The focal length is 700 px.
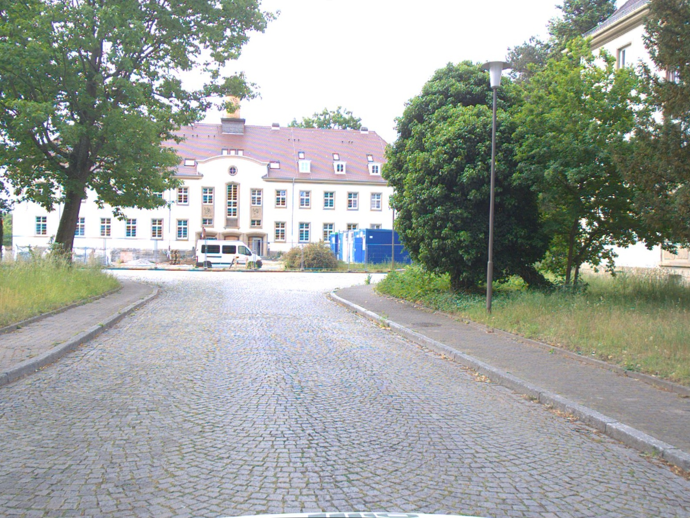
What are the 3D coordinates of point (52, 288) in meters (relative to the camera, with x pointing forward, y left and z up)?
(18.53, 7.86, -0.76)

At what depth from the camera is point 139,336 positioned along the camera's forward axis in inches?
523

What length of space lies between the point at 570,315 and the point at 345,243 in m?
49.6

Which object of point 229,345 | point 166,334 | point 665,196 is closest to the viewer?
point 229,345

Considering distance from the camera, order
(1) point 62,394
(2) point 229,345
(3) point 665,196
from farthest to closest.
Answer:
1. (3) point 665,196
2. (2) point 229,345
3. (1) point 62,394

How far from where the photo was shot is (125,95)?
24.1 meters

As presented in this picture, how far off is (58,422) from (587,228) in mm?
17237

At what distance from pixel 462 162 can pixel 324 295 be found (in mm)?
9885

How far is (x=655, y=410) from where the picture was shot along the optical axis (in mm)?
7316

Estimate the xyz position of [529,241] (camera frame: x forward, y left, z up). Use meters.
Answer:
(19.33, -5.08, 0.47)

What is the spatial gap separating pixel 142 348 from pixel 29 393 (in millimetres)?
3776

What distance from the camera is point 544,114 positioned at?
59.6 ft

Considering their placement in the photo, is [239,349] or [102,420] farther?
[239,349]

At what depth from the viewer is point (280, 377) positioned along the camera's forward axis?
28.4ft

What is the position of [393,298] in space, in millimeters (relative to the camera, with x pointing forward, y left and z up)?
(22643, -1573, -1226)

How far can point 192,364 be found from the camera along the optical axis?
9746 millimetres

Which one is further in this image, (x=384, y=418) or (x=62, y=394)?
(x=62, y=394)

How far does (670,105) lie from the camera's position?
15.3 meters

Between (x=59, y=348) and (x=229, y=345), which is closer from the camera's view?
(x=59, y=348)

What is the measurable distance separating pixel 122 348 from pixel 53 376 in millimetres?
2583

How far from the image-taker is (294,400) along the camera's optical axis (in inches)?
287

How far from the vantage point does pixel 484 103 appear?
2010cm

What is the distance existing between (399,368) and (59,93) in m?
24.4
